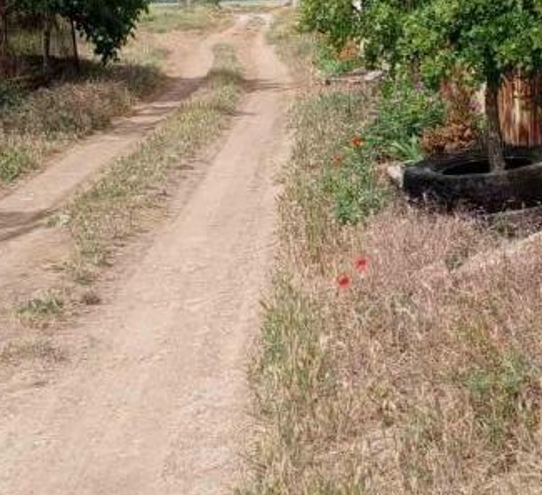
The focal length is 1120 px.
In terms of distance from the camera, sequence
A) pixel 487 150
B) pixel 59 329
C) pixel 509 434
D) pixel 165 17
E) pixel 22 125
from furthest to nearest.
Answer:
pixel 165 17, pixel 22 125, pixel 487 150, pixel 59 329, pixel 509 434

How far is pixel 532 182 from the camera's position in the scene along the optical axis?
8.25 meters

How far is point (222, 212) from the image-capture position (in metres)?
11.2

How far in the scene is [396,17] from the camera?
8.56 metres

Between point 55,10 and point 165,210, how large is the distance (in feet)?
45.3

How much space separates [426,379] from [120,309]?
131 inches

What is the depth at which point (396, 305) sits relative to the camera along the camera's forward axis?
6207 millimetres

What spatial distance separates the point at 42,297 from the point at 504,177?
3.45 m

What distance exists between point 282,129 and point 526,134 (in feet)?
22.3

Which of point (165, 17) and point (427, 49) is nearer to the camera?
point (427, 49)

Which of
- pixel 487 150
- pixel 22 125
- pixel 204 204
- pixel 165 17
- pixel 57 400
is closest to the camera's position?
pixel 57 400

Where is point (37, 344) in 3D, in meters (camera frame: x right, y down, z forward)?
(-1.43, 0.59, 7.14)

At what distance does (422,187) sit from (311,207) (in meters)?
1.30

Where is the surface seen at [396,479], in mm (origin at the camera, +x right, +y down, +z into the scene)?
(478, 882, 4295)

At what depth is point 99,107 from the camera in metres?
19.5

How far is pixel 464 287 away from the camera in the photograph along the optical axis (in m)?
6.21

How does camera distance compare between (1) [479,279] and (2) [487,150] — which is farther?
(2) [487,150]

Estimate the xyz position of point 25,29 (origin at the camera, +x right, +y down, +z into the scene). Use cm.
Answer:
(-565, -507, 2627)

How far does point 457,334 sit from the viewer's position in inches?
213

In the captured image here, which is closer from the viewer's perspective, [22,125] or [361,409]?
[361,409]

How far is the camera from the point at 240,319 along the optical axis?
754 cm

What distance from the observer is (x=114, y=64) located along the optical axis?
28606 mm

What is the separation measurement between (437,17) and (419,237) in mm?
1673
